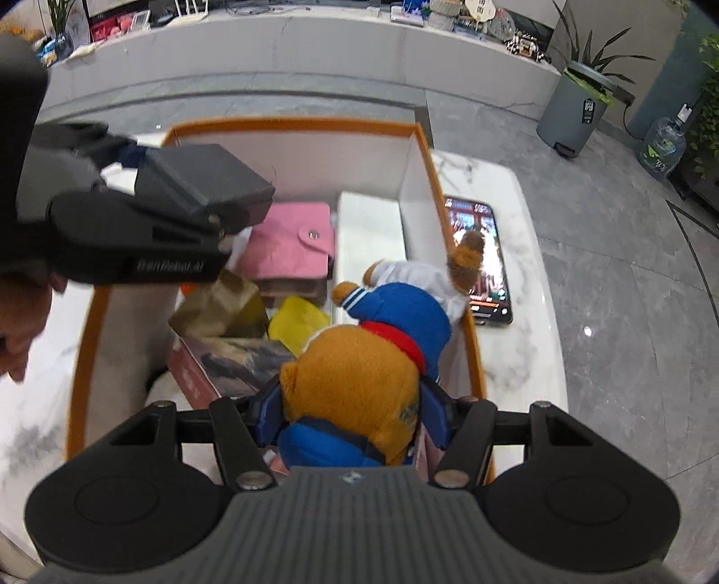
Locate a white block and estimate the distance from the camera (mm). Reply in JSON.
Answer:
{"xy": [369, 234], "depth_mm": 287}

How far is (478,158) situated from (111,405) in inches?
48.35

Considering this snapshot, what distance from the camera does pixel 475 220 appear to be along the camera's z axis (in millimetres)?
344

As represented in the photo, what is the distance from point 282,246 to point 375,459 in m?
0.20

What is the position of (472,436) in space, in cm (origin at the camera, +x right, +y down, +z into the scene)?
(2.9, 3.2, 7.4)

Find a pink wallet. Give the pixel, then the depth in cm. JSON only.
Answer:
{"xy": [292, 247], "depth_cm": 27.4}

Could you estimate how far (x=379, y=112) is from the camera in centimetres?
113.9

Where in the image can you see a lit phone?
(485, 256)

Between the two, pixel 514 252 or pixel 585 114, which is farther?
pixel 585 114

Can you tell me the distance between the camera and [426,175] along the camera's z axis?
233mm

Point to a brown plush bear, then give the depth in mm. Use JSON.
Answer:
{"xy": [360, 373], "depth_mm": 113}

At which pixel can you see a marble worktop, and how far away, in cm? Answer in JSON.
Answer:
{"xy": [517, 360], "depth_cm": 28.3}

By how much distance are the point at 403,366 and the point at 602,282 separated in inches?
43.08

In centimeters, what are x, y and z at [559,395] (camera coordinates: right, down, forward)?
(19.6, 8.8, 27.1)

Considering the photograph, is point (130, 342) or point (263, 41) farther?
point (263, 41)

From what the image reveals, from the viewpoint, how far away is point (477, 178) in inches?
15.66

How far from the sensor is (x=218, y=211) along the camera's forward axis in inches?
7.81

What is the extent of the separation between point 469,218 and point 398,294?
258mm

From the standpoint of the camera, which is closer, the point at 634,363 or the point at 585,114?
the point at 634,363

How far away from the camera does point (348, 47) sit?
1.14m

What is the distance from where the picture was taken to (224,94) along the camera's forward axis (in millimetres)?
1147

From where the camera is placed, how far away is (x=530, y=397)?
0.27 meters
